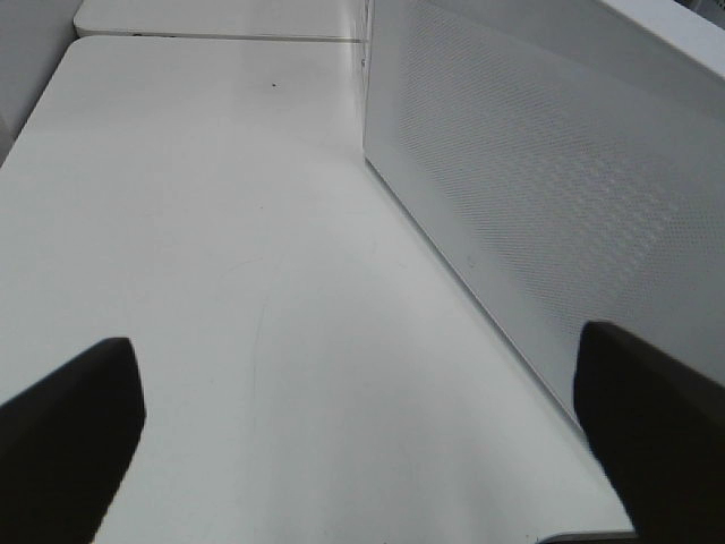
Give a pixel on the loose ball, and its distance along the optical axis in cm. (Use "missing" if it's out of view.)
missing
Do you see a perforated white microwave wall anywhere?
yep
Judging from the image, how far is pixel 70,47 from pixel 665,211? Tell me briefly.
Roughly 66.3 cm in a straight line.
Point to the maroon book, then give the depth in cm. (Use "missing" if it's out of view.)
missing
